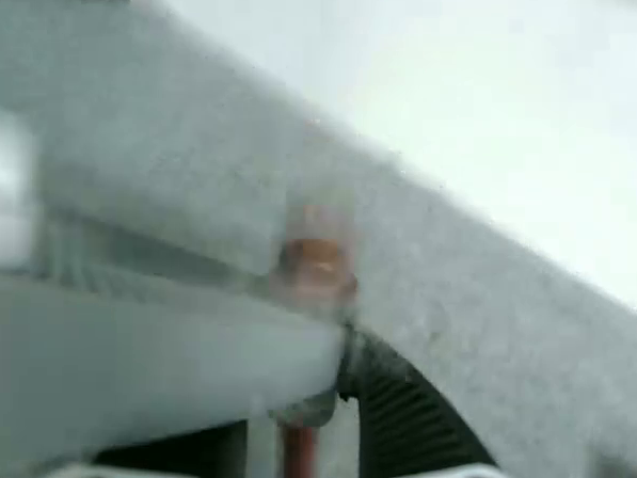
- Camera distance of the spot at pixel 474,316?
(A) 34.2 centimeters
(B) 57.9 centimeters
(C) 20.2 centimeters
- (A) 34.2 centimeters
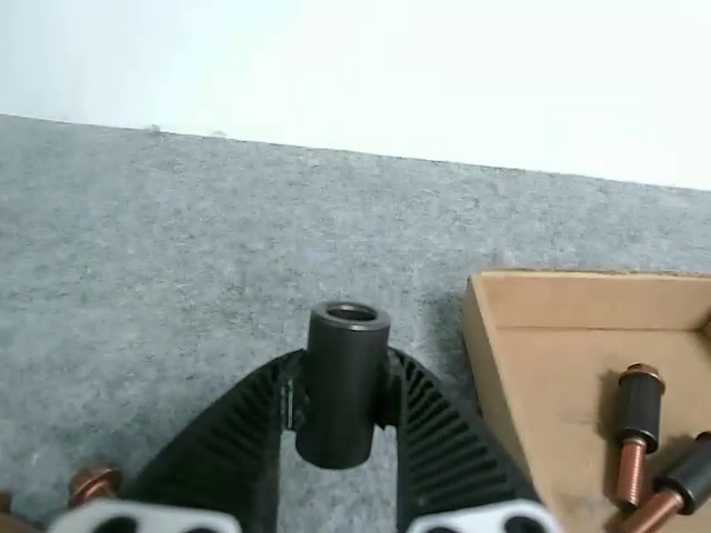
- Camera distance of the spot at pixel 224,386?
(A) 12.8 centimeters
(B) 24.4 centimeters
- (B) 24.4 centimeters
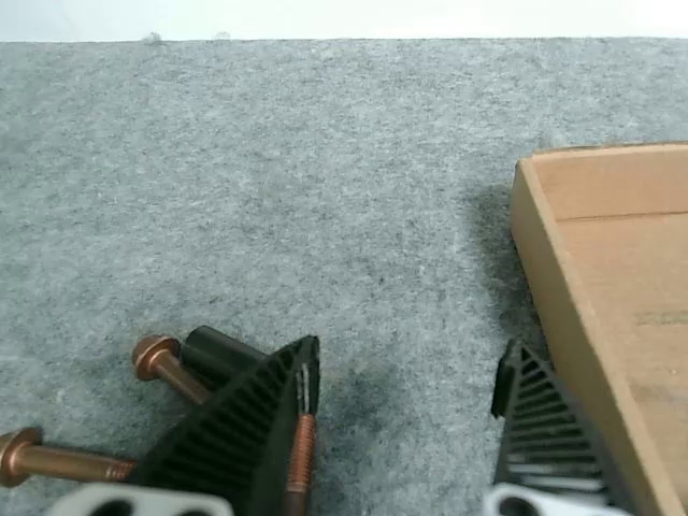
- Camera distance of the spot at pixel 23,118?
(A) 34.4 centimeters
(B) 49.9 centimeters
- (A) 34.4 centimeters
